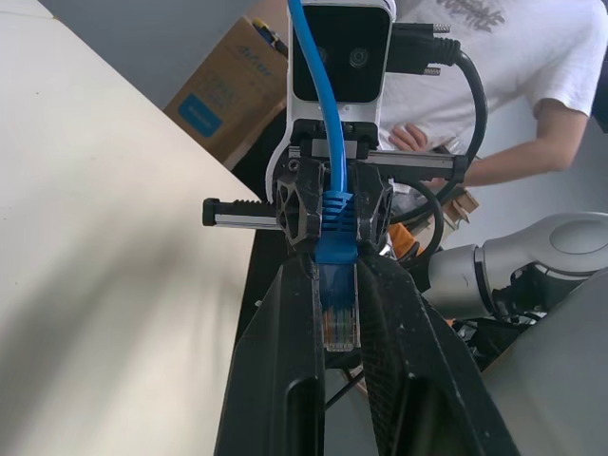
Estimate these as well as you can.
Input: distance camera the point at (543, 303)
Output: About 27.1 cm
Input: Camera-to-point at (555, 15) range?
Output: About 75.6 cm
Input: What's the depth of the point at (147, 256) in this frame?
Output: About 36.1 cm
